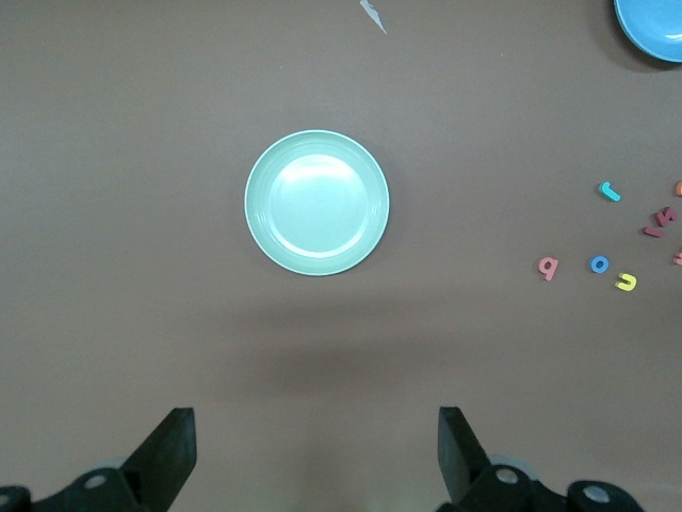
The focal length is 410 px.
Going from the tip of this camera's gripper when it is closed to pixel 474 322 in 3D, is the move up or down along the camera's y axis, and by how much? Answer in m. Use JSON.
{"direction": "down", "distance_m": 0.030}

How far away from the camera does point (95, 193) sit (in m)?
0.587

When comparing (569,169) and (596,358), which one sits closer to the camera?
(569,169)

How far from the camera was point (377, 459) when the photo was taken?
64.6 cm

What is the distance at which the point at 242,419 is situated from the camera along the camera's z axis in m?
0.636

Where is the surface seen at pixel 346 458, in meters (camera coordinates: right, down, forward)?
(0.004, 0.310, 0.646)

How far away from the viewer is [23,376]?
625 mm

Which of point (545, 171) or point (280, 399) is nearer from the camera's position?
point (545, 171)

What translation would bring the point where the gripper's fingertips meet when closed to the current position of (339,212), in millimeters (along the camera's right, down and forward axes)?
(3, -130, 423)

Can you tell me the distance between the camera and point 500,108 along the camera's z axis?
573 millimetres

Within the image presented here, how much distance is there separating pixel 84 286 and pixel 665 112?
0.871 m

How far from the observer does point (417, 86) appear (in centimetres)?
56.9

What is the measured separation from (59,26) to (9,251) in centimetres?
32.4

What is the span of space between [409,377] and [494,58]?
1.549ft

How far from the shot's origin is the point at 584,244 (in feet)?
1.971

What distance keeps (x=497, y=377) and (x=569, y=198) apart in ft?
0.932

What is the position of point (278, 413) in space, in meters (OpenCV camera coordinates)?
(-0.101, 0.235, 0.635)

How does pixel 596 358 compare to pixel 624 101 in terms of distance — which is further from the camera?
pixel 596 358

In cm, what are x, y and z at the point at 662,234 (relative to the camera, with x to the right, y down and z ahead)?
(46.5, -3.9, 59.8)

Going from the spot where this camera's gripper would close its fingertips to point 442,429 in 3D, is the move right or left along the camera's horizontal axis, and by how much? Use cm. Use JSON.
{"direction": "right", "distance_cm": 4.6}

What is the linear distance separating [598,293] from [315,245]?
0.426 m

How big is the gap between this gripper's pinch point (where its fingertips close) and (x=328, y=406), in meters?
0.497

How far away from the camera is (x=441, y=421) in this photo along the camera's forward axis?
0.150 metres

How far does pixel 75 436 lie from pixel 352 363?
449 mm

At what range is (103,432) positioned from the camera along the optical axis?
63.9 cm
